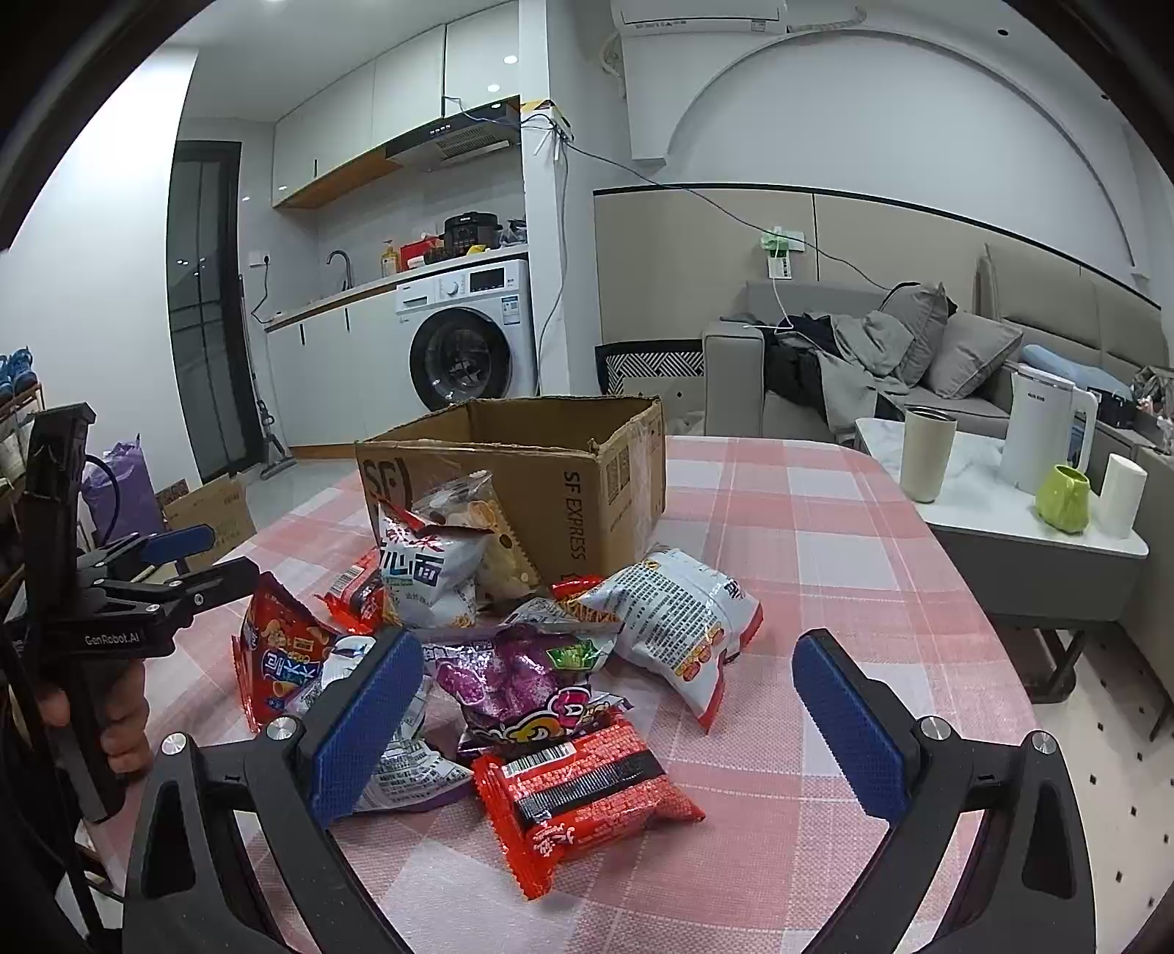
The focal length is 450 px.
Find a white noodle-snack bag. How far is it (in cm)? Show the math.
Location: (687, 617)
Endpoints: (638, 665), (719, 572)
Size in pixels = √((719 − 638)² + (665 − 572)²) = 123 px
Real size ≈ 6.0 cm
Distance = focal length × real size / size in pixels = 450 × 6.0 / 123 = 22.0 cm
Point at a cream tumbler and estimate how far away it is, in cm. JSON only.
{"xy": [927, 428], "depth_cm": 50.5}
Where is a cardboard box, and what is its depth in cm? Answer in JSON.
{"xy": [577, 468], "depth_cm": 22.2}
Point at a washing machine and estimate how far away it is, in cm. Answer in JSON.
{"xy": [470, 319], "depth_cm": 164.7}
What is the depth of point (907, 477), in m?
0.56
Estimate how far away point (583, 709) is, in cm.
17.8
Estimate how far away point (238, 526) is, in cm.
117.2
